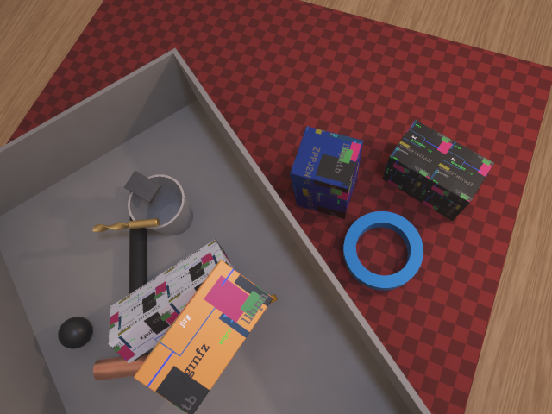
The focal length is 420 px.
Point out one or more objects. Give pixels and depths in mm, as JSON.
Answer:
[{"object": "box", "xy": [435, 170], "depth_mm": 546}]

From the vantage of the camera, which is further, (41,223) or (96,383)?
(41,223)

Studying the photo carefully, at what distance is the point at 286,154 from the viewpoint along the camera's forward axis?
67.0 cm

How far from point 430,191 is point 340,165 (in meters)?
0.146

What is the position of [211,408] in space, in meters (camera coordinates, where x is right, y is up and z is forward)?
(-0.084, -0.267, 0.559)

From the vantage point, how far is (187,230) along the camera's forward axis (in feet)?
2.118

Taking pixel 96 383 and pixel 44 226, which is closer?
pixel 96 383

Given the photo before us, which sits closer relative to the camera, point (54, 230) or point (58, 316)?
point (58, 316)

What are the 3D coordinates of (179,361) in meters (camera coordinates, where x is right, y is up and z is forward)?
(-0.104, -0.169, 0.462)

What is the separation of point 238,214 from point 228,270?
6.70 inches

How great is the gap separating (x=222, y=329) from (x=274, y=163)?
28.9 cm

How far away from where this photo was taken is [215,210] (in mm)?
651

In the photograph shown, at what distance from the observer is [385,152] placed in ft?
2.136

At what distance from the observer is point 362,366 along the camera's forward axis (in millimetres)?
551

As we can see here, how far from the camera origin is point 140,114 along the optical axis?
2.219 feet

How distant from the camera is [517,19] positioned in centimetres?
160.5

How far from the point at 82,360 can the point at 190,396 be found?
0.229 metres

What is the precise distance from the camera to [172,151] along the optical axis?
694mm
